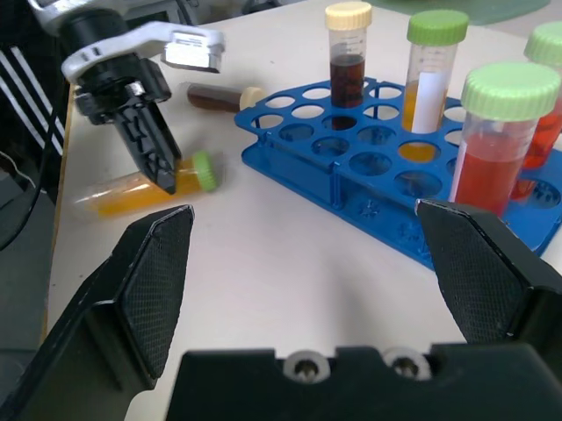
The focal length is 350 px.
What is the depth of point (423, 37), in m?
0.22
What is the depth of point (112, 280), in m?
0.06
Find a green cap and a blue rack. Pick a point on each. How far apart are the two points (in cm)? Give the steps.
Green cap: pixel (432, 28), depth ≈ 21.8 cm
Blue rack: pixel (349, 170), depth ≈ 23.2 cm
Gap in the image plane ≈ 10.2 cm
Depth gap = 23.2 − 21.8 = 1.4 cm
Total distance = √(gap in the image plane² + depth gap²) = √(10.2² + 1.4²) = 10.3 cm
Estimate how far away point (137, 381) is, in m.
0.07
